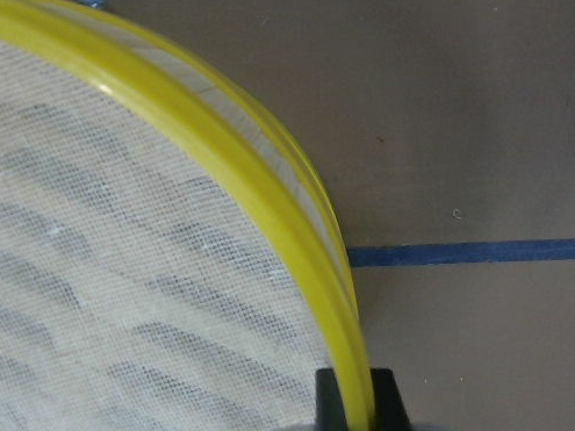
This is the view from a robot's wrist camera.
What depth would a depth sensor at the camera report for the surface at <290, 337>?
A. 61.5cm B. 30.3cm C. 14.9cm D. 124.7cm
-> C. 14.9cm
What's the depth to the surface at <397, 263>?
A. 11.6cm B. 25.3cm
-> B. 25.3cm
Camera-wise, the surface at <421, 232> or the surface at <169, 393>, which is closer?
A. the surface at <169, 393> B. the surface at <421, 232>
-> A. the surface at <169, 393>
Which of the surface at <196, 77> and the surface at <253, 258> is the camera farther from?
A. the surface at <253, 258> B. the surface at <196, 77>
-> A. the surface at <253, 258>
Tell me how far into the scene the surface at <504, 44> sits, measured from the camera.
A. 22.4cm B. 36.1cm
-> A. 22.4cm
